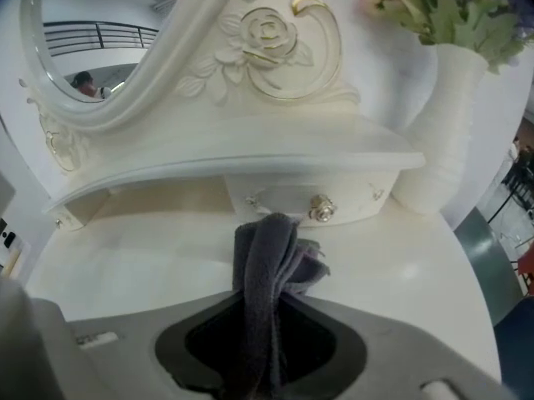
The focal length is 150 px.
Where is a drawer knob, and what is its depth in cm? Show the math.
Pixel: (320, 209)
Opposite edges: (317, 220), (326, 196)
Size in the image = √((326 - 317)² + (220 - 196)²) = 26 px
Actual size ≈ 2.3 cm
Depth = focal length · actual size / size in the image = 150 · 2.3 / 26 = 13.3 cm
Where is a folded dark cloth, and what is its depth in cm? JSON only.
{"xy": [267, 249], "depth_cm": 10.6}
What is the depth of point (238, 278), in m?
0.105
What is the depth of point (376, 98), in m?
0.162
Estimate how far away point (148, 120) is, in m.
0.182
